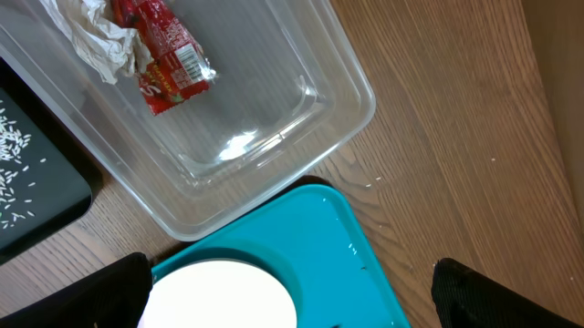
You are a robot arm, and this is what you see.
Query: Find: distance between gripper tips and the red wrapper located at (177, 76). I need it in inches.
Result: 9.0
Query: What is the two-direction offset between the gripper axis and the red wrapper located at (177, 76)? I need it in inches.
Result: left by 4.1 and up by 1.0
